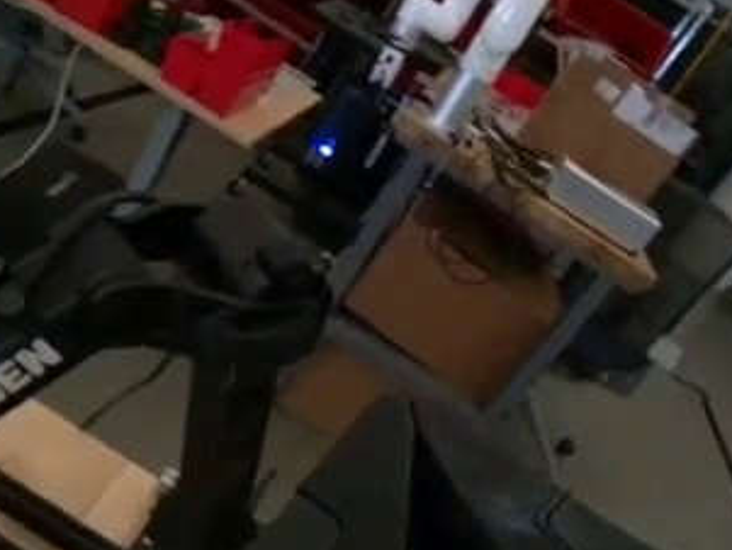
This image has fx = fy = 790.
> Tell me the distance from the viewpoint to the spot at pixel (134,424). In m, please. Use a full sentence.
From where the picture was taken, the spot at pixel (134,424) is about 2.017 m away.
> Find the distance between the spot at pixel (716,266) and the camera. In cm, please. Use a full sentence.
Measured from the camera, the spot at pixel (716,266) is 277.2 cm away.
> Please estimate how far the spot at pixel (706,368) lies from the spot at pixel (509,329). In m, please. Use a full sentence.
A string stretched from the spot at pixel (706,368) to the spot at pixel (509,329) would measure 3.579 m.
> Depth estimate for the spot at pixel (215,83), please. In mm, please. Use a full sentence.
From the lens, the spot at pixel (215,83) is about 1883 mm away.
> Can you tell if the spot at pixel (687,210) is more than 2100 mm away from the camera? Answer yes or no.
Yes.
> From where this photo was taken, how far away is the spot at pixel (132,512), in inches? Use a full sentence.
The range from the camera to the spot at pixel (132,512) is 28.0 in.
